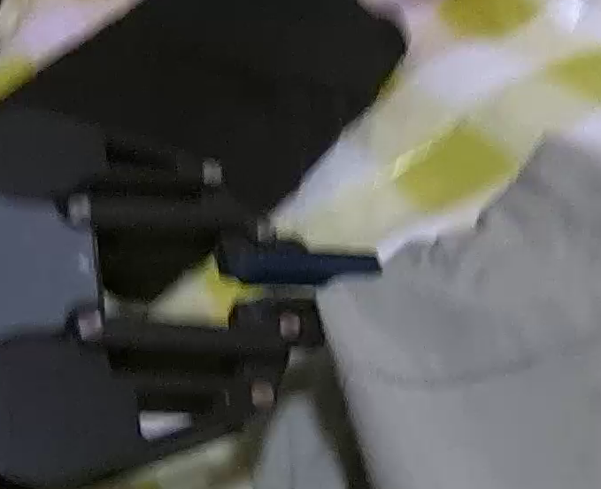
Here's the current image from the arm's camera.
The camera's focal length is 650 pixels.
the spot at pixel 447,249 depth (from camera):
9.4 inches.
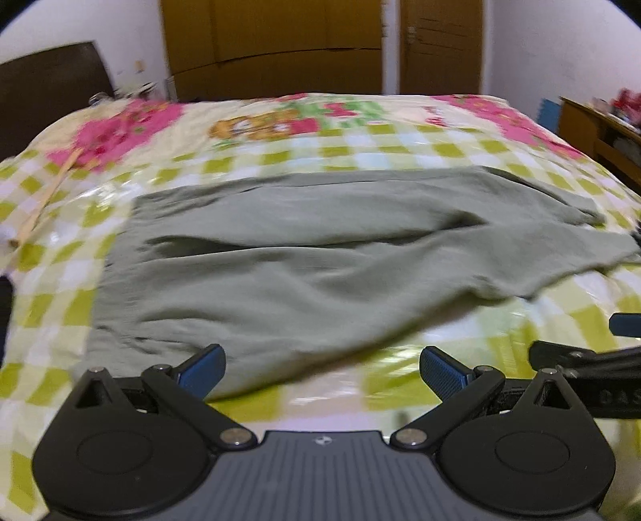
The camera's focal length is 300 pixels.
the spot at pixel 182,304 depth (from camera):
9.5 inches.
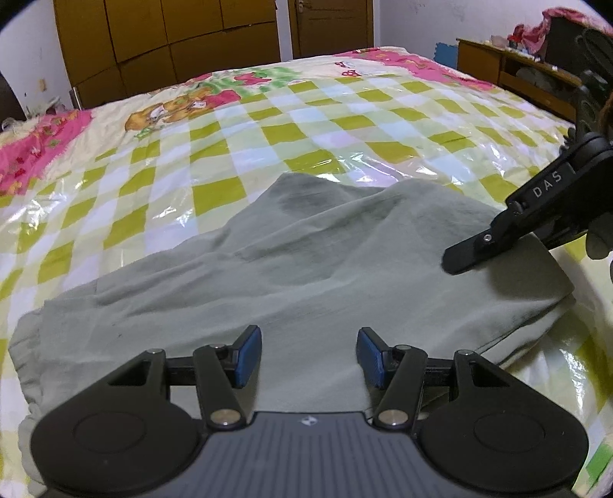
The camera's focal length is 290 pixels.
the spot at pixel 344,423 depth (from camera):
2.4 inches.
